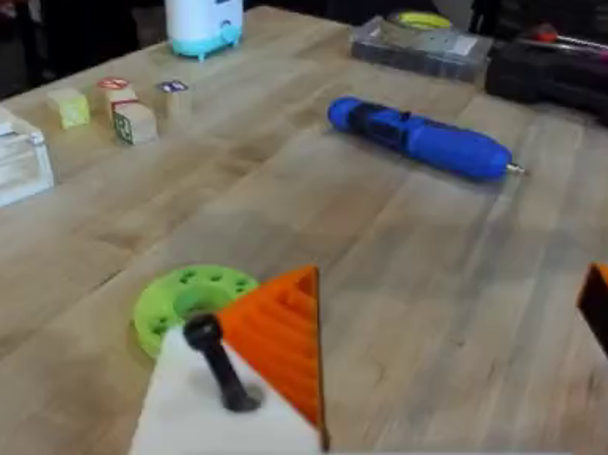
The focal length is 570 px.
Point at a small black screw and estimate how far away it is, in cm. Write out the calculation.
Pixel: (219, 360)
Endpoints: (195, 316), (243, 411)
Apparent span = √((243 − 195)² + (411 − 316)²) = 106 px
Physical span ≈ 2.5 cm
Distance = focal length × physical span / apparent span = 570 × 2.5 / 106 = 13.4 cm
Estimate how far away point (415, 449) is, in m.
0.329
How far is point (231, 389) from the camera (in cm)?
13.5
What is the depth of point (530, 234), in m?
0.518
